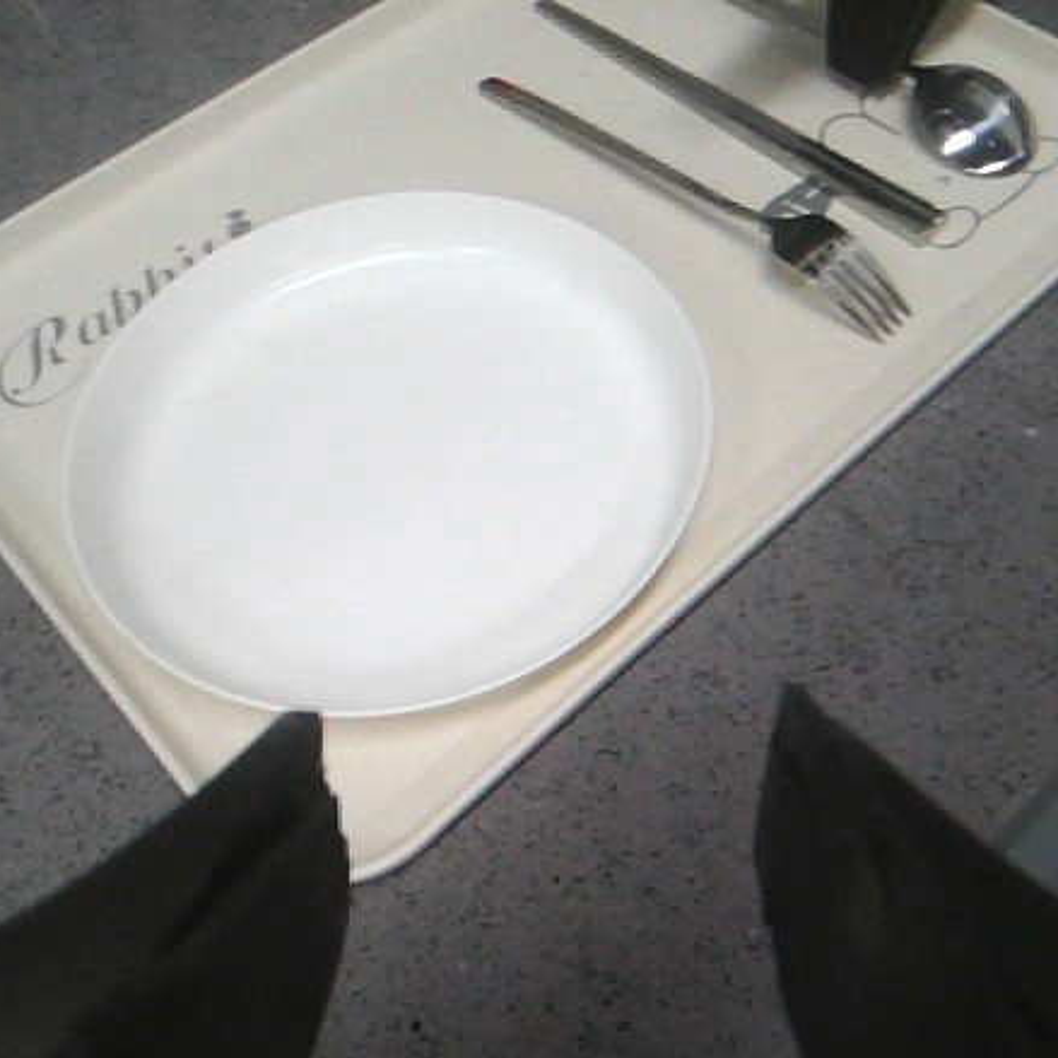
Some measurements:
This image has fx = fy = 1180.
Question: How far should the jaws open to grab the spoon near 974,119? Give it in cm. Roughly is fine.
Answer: 4 cm.

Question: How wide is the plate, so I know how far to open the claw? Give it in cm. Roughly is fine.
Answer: 18 cm.

